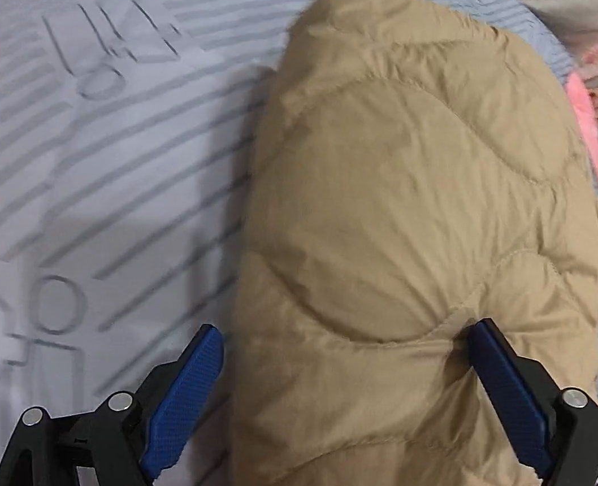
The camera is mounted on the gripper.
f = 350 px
1. From where the camera is, is the point at x=362, y=424 the more distant one compared to the point at x=242, y=207? Answer yes or no.
No
2. How far away from the viewer does the point at x=116, y=60 sit, in meters? Number only.
0.152
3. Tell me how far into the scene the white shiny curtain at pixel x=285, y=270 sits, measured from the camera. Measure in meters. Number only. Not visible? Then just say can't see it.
can't see it
4. Find a bed and give the pixel. Not visible? Then just say can't see it.
x=63, y=139
